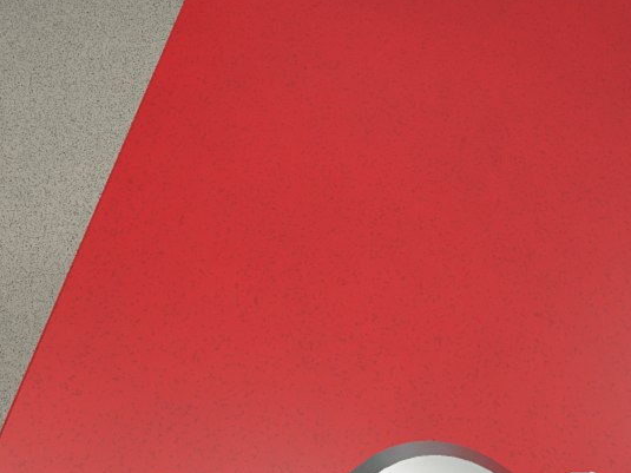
Distance from the jaw tips to pixel (610, 355) along the approach axis? I need it in cm.

16.9 cm

State the gripper-frame displacement from the fingertips to pixel (413, 458). I need it in cm.

Right by 0.9 cm / up by 0.4 cm / forward by 1.0 cm

I need to point straight at pixel (436, 169). How much left/right, how much up/down? I need it in cm.

Right by 5.3 cm / up by 5.7 cm

Does reaching pixel (610, 355) mean moving the hand left or right?

Right

What forward advance puts the fingertips level with pixel (436, 169)? I need it in cm.

23.3 cm

